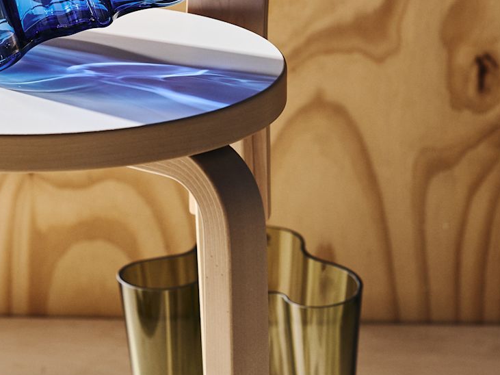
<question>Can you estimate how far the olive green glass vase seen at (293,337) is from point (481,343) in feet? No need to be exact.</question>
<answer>1 ft</answer>
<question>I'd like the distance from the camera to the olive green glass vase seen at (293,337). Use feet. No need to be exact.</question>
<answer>The depth is 6 ft.</answer>
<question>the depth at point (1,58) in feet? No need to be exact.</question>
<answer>5 ft.</answer>
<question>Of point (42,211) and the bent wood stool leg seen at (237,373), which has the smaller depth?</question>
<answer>It looks like the bent wood stool leg seen at (237,373) is nearer.</answer>
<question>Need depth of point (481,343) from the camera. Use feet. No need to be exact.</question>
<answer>I'd estimate 7 ft.</answer>
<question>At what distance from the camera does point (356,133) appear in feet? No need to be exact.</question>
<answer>About 7 ft from the camera.</answer>
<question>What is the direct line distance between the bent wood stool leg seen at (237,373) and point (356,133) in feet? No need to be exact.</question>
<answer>It comes to 2 ft.</answer>
